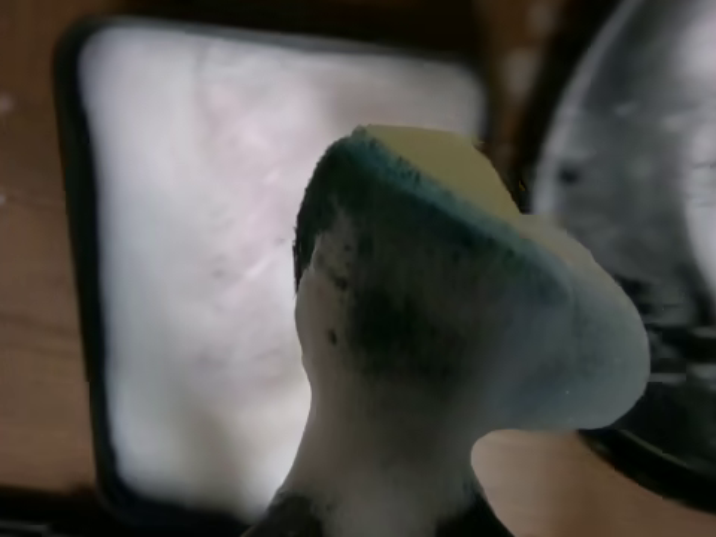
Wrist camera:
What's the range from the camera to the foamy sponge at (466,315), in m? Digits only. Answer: 0.079
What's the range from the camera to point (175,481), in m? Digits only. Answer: 0.327
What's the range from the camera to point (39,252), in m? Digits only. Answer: 0.284
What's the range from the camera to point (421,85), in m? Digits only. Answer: 0.233
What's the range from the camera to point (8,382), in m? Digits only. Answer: 0.317
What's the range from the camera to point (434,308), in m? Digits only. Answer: 0.080
